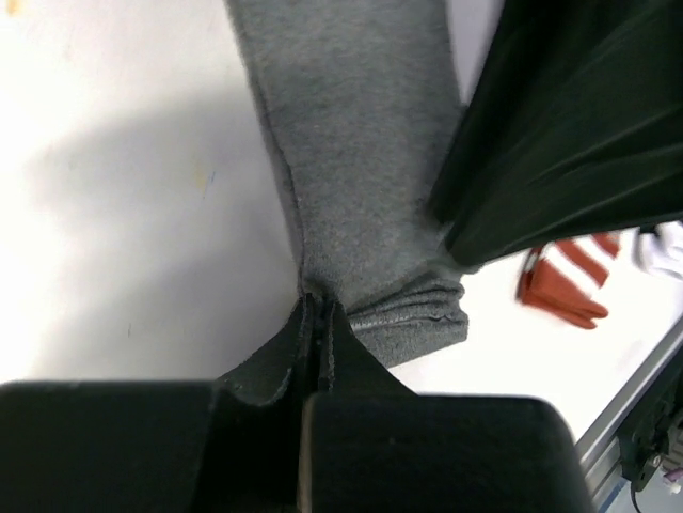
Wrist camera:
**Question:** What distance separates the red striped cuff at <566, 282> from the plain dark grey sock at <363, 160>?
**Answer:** That's roughly 14.3 centimeters.

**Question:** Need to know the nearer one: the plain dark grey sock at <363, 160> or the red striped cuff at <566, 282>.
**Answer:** Should be the plain dark grey sock.

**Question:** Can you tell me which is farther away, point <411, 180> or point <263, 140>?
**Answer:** My answer is point <411, 180>.

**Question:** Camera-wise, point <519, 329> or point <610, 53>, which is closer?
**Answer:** Point <610, 53> is closest.

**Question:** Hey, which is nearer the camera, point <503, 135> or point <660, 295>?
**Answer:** It's point <503, 135>.

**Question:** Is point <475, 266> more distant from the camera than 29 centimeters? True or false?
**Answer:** False

